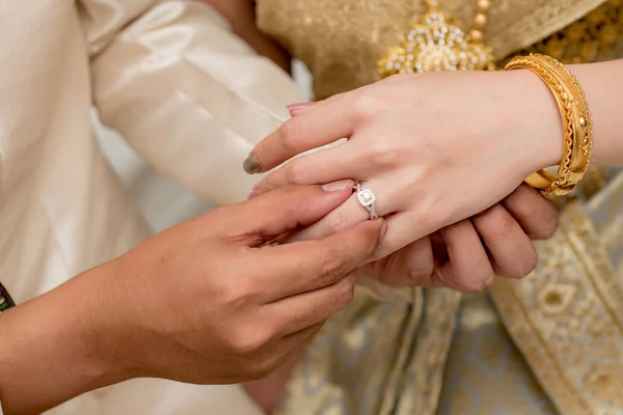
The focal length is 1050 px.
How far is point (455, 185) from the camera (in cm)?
50.2
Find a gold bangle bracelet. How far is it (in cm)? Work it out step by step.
Pixel: (570, 123)
Edges: (551, 58), (572, 189)
Apparent size = sqrt((572 - 551)**2 + (189 - 58)**2) = 133 px
Real size ~ 6.3 cm
Depth = focal length * real size / apparent size = 1050 * 6.3 / 133 = 49.7 cm
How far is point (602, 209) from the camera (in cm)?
62.3
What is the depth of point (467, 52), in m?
0.58
